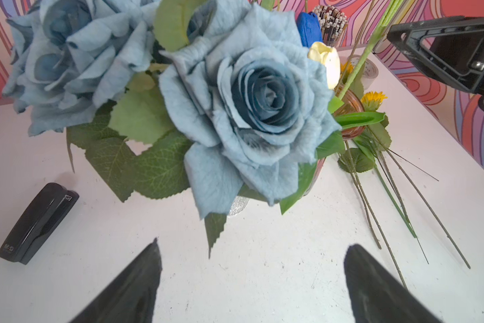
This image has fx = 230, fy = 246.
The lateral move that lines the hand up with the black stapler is 11.8 inches left.
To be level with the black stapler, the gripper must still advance 7.1 inches.
